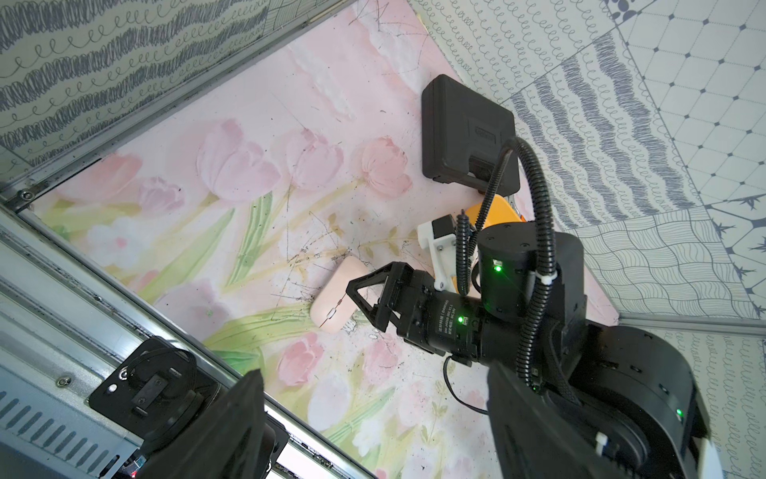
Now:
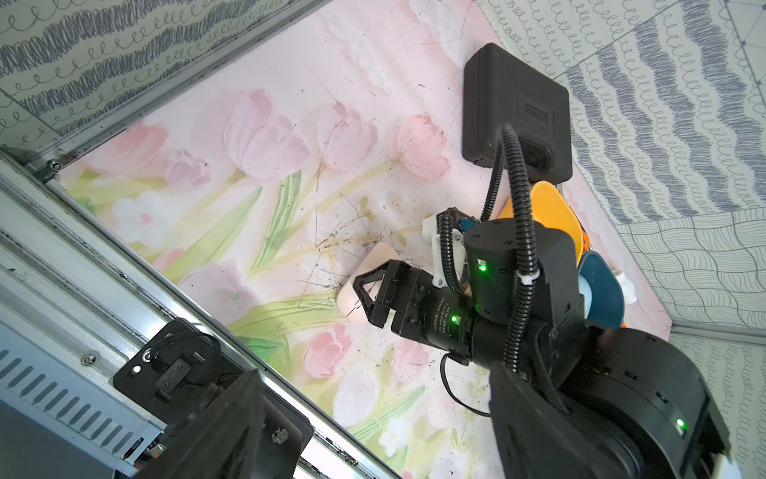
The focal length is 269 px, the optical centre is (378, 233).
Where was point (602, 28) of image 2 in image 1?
[536, 62]
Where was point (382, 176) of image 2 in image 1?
[348, 194]
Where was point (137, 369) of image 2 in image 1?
[112, 388]
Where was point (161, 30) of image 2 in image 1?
[135, 68]
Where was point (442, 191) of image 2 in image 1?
[405, 205]
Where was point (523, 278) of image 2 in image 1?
moved
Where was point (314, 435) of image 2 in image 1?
[289, 441]
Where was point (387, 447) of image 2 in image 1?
[360, 448]
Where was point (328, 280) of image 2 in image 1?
[300, 293]
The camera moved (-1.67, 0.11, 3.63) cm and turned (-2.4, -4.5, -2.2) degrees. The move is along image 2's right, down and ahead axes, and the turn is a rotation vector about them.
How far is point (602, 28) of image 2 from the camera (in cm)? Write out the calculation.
Match in image 1: (536, 62)
Lens distortion: small, but non-square pixels can throw off triangulation
Depth by eye ~ 48.6 cm
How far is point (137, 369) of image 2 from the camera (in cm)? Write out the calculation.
Match in image 1: (112, 388)
Lens distortion: small, but non-square pixels can throw off triangulation
Depth by eye ~ 25.2 cm
